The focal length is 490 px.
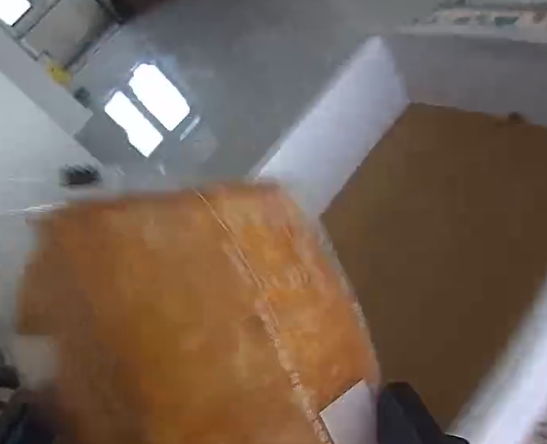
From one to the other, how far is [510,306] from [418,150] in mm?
207

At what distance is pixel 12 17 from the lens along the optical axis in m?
3.637

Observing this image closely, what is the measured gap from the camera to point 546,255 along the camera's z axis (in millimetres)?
339

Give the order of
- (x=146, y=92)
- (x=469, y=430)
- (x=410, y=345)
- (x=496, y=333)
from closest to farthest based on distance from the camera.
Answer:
(x=469, y=430)
(x=496, y=333)
(x=410, y=345)
(x=146, y=92)

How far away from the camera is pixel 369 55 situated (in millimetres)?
487

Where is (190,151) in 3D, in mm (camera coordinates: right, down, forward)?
(-354, -306, 2077)

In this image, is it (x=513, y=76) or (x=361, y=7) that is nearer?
(x=513, y=76)

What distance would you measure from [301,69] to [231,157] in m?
0.505

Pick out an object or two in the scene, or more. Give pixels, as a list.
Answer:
- clear bag (194, 350)

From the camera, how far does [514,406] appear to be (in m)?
0.214

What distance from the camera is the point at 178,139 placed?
87.11 inches

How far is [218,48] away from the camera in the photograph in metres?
2.681

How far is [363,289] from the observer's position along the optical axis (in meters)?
0.420

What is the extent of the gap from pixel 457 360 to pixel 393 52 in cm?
31.6

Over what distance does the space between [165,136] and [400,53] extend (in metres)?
1.956

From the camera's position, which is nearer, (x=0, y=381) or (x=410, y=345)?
(x=410, y=345)

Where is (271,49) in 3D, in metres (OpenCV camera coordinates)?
(0.004, -0.840, 2.286)

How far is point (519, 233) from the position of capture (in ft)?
1.198
